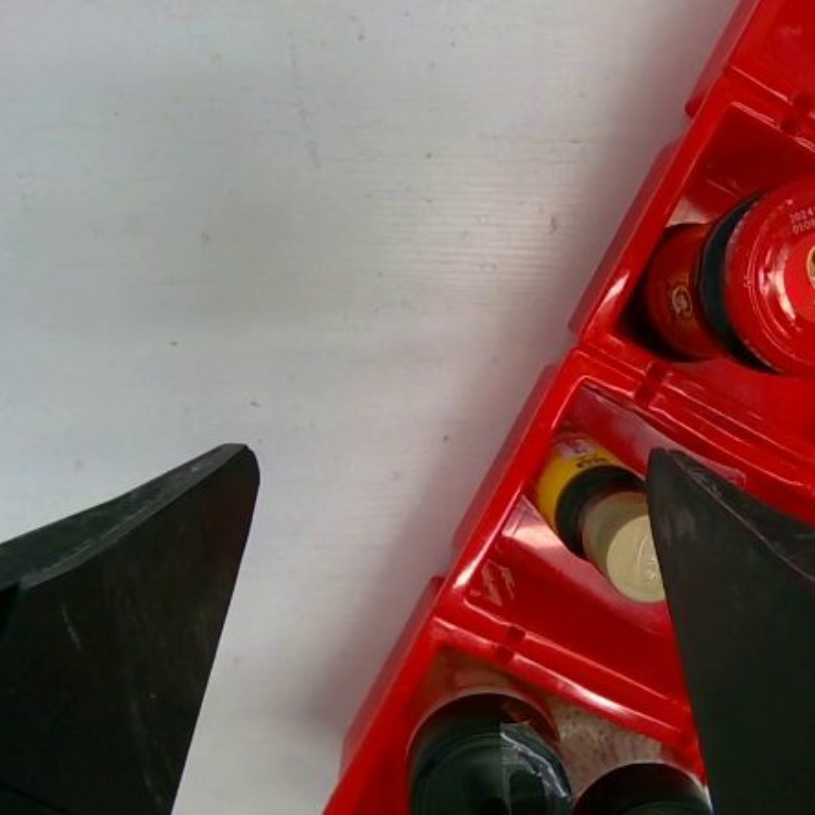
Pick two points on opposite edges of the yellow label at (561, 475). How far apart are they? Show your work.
Physical size ~ 3.1 cm
Endpoints: (537, 497), (597, 445)
Size in pixels = sqrt((597 - 537)**2 + (497 - 445)**2) = 79 px
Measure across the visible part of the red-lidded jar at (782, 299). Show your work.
Physical size ~ 5.9 cm
Endpoints: (782, 187), (782, 372)
Size in pixels = 372 - 187 = 185 px
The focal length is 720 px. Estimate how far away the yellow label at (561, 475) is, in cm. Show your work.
Distance = focal length * physical size / size in pixels = 720 * 3.1 / 79 = 28.3 cm
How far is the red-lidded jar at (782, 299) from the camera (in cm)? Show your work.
Distance = focal length * physical size / size in pixels = 720 * 5.9 / 185 = 23.0 cm
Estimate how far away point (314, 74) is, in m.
0.337
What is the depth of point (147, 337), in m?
0.341
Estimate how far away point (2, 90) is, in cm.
32.4
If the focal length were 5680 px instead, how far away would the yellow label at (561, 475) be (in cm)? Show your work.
Distance = focal length * physical size / size in pixels = 5680 * 3.1 / 79 = 222.9 cm
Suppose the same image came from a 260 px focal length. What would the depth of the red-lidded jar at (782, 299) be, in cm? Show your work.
Distance = focal length * physical size / size in pixels = 260 * 5.9 / 185 = 8.3 cm
